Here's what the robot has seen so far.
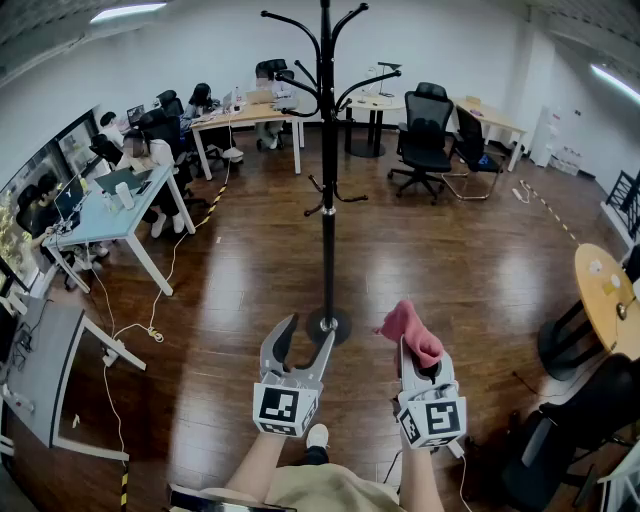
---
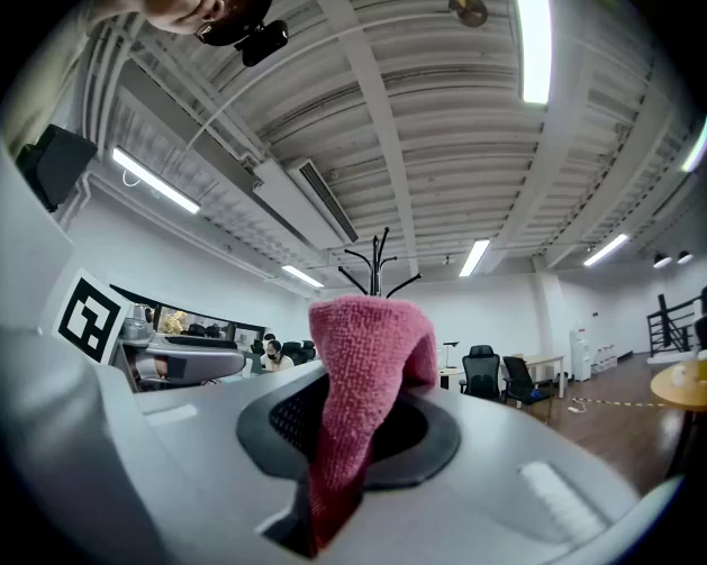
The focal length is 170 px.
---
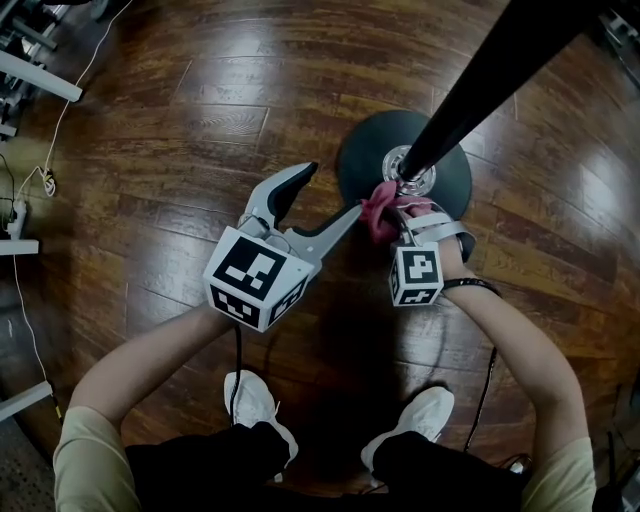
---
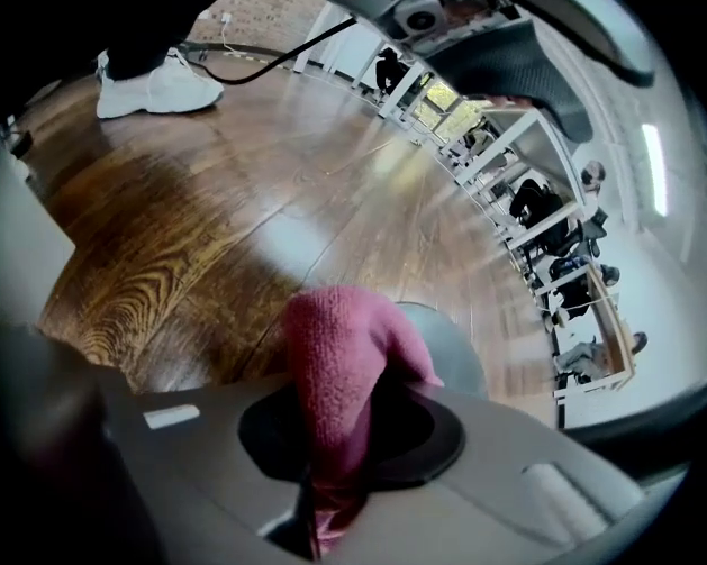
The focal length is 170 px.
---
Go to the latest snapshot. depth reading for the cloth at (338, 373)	0.07m
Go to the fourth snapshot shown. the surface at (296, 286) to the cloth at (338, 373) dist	0.08m
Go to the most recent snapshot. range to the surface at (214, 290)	0.10m
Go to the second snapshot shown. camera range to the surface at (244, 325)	3.46m
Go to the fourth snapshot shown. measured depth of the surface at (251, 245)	0.13m
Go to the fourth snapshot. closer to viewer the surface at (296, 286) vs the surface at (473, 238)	the surface at (296, 286)
